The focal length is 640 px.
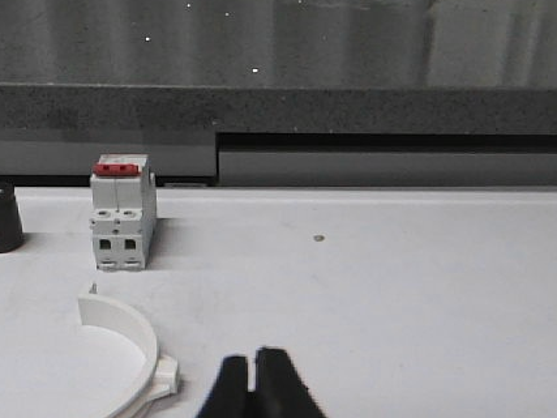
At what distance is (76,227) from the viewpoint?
51.6 centimetres

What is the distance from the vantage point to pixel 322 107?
0.532 meters

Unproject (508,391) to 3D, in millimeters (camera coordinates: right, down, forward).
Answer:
(128, 102, 364)

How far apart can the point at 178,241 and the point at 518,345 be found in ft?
0.833

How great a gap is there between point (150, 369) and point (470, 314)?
0.212 metres

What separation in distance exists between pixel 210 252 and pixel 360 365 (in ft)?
0.518

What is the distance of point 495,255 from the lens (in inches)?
19.38

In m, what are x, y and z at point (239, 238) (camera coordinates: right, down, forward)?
(-0.031, 0.023, 0.507)

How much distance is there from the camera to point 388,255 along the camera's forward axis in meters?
0.489

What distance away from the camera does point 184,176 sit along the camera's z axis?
58.0 cm

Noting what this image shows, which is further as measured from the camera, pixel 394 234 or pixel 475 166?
pixel 475 166

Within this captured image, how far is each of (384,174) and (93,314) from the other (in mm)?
300

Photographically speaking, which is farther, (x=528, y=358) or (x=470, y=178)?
(x=470, y=178)

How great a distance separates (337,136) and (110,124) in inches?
7.82

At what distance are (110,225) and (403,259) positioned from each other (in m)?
0.217

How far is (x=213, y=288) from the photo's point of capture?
0.446 meters

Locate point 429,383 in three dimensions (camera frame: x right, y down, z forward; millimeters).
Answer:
(86, 99, 368)

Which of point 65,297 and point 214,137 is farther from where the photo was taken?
point 214,137

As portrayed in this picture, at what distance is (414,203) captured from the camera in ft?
1.856

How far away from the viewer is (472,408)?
1.156 ft

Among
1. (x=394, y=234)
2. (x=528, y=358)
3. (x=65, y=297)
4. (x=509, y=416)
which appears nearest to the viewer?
(x=509, y=416)

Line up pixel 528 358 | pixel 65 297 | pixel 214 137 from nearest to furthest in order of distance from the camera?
pixel 528 358, pixel 65 297, pixel 214 137

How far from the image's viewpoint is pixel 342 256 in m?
0.486
